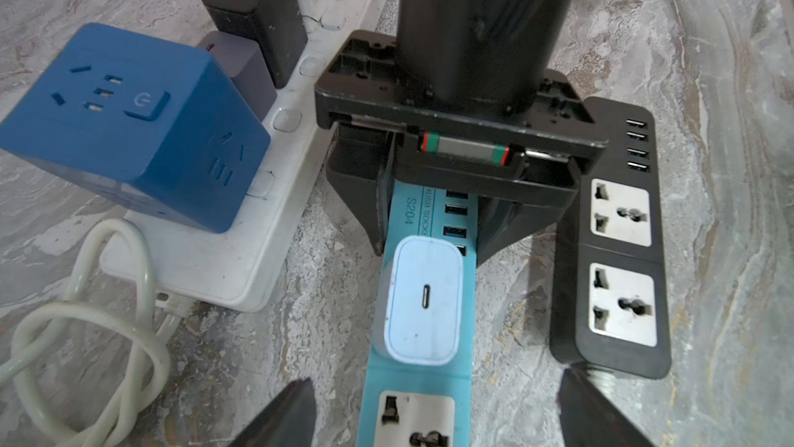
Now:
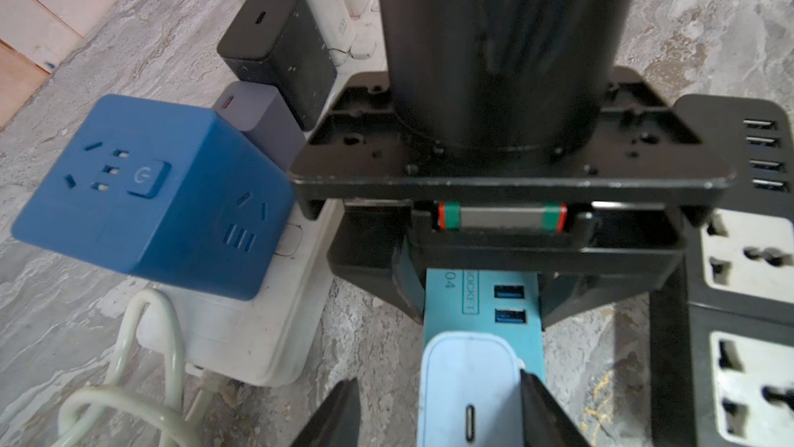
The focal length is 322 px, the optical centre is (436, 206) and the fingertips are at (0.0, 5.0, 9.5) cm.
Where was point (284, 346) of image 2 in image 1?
[257, 273]
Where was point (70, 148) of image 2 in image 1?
[54, 69]
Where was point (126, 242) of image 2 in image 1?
[127, 156]
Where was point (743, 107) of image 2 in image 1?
[628, 110]
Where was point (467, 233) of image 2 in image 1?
[441, 156]
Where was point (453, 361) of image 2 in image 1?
[417, 254]
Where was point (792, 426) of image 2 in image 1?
[633, 322]
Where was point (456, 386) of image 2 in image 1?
[417, 272]
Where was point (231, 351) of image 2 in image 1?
[204, 276]
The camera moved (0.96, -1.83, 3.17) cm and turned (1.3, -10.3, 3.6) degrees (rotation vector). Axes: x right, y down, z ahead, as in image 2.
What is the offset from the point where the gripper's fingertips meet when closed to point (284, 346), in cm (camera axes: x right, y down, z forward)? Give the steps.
Same point in image 1: (257, 273)
Lens distortion: small
Without the rotation = (257, 273) rotated by (-1.3, 10.3, -3.6) degrees = (330, 284)
Disparity in y = 284 - 346 = -62 px
Pixels from centre = 284 - 206 = 78 px
Depth = (focal length * move down - pixels from centre * move ahead) / disparity = (322 * (-1.83) - 78 * 3.17) / (-62) = (-589.26 - 247.26) / (-62) = -836.52 / (-62) = 13.5 cm
Right of the camera ≈ -6.4 cm
Down from the camera ≈ 5.5 cm
Offset = (right, down, depth) - fingertips = (-6.4, 5.5, 13.5) - (0.0, 5.0, 9.5) = (-6.4, 0.5, 4.0) cm
Would closing now pinch that exact spot? no
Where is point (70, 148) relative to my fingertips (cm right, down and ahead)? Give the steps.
Same point in image 1: (54, 69)
Lens distortion: small
Without the rotation = (54, 69) rotated by (-1.3, 10.3, -3.6) degrees = (166, 118)
Disparity in x = 166 - 70 = 96 px
Pixels from centre = 166 - 436 = -270 px
Depth = (focal length * move right - pixels from centre * move ahead) / disparity = (322 * 0.96 - (-270) * 3.17) / 96 = (309.12 - (-855.9)) / 96 = 1165.02 / 96 = 12.1 cm
Right of the camera = (x - centre x) * depth / focal length = (70 - 436) * 12.1 / 322 = -13.8 cm
Down from the camera = (y - centre y) * depth / focal length = (148 - 206) * 12.1 / 322 = -2.2 cm
Offset = (right, down, depth) - fingertips = (-13.8, -2.2, 12.1) - (0.0, 5.0, 9.5) = (-13.8, -7.2, 2.6) cm
Would closing now pinch that exact spot? no
